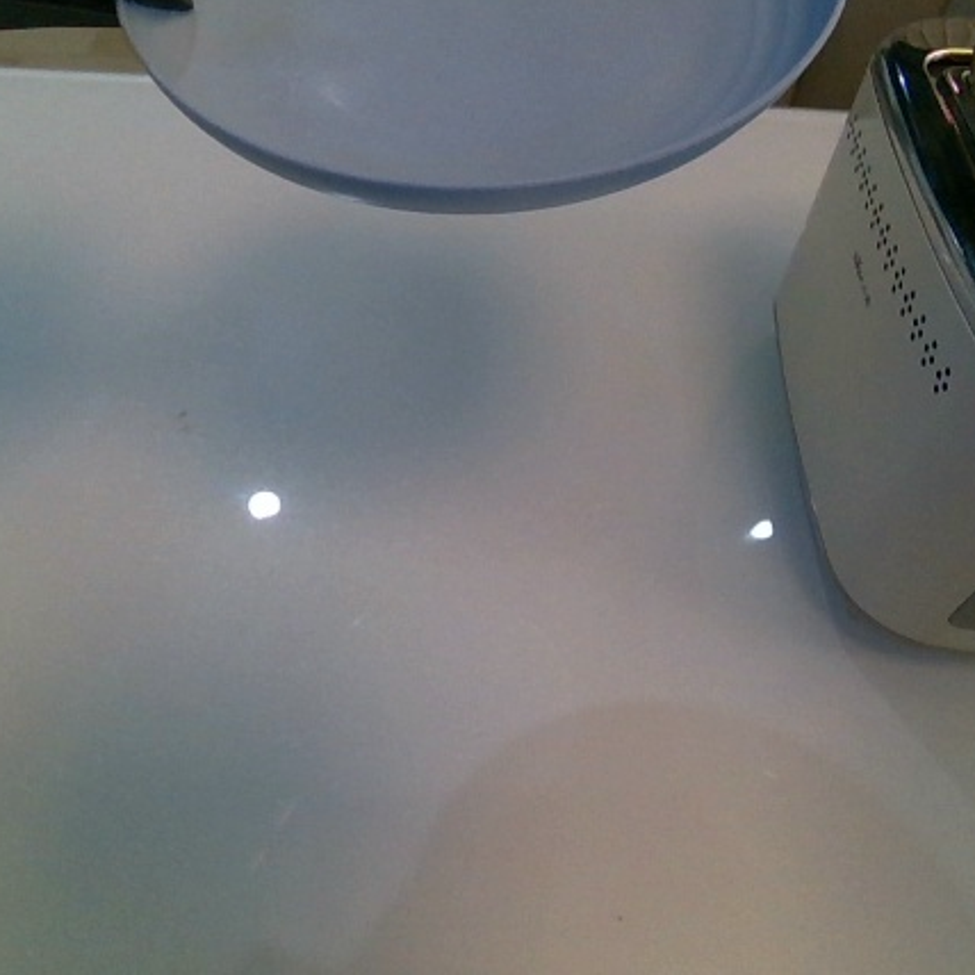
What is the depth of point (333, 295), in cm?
57.8
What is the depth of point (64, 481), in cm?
49.6
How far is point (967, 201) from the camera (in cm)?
35.0
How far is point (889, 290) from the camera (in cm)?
37.9
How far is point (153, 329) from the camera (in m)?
0.53
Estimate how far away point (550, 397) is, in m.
0.53
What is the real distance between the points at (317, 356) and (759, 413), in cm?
26.7
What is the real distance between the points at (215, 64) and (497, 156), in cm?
8.9
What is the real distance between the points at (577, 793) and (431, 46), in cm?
31.0
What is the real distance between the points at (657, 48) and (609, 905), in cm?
32.4
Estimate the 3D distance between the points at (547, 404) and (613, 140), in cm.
29.0
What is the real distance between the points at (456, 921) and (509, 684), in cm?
10.8
